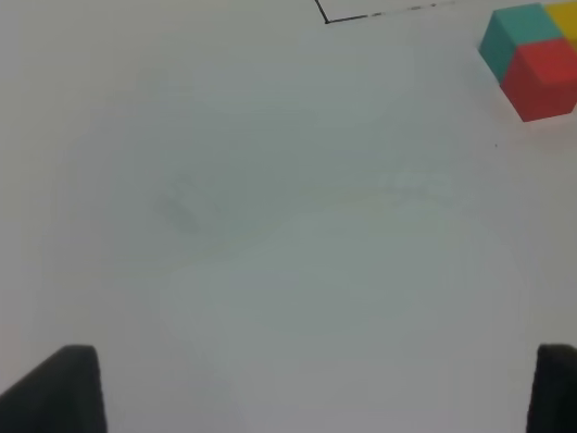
Give me the depth of the spot at column 538, row 254. No need to be exact. Answer: 37 cm
Work out how far the spot at column 300, row 213 is from the camera's viewpoint. No need to be exact. Answer: 38 cm
Less than 100 cm from the camera: is that where the spot at column 51, row 172 is? Write 1 for yes and 0 for no. Answer: 1
Quick one: depth of the spot at column 117, row 230? No need to be exact. Answer: 37 cm
Estimate the distance between the camera and the spot at column 415, row 198. No need to be exact. Answer: 39 cm
From where this photo was taken, how far away is the spot at column 469, row 178? No need to be exact. Answer: 40 cm
Compute the depth of the spot at column 462, row 227 in camera coordinates. No need to be exact. Answer: 38 cm
Please compute the straight-line distance between the spot at column 415, row 198 and the spot at column 538, row 254. No need to be exact. Answer: 7 cm
